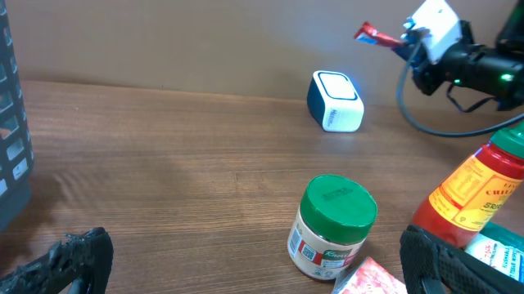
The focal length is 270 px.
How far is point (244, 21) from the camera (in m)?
0.535
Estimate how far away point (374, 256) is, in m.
0.298
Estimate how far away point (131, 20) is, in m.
0.496
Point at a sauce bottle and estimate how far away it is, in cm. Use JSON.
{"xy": [453, 213], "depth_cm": 29.5}
